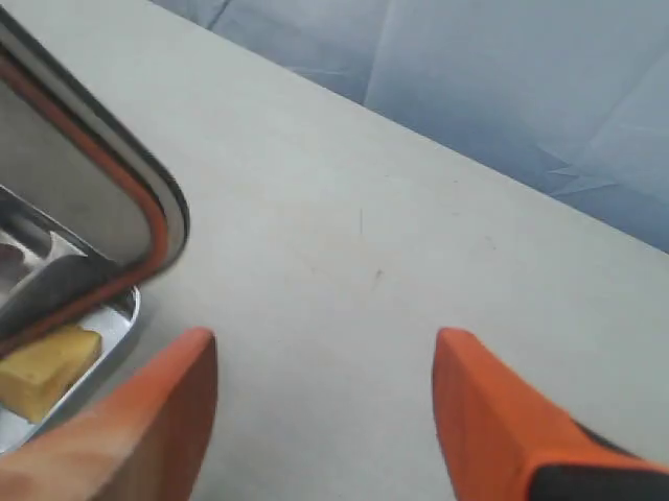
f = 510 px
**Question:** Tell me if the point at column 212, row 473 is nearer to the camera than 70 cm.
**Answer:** Yes

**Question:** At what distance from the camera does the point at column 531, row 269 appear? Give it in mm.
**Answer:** The depth is 495 mm.

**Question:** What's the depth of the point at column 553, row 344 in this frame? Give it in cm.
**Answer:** The camera is 45.7 cm from the point at column 553, row 344.

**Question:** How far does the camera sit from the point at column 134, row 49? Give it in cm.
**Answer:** It's roughly 57.7 cm from the lens.

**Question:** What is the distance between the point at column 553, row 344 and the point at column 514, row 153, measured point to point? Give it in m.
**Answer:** Estimated: 0.229 m.

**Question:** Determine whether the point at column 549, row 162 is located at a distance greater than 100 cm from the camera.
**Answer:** No

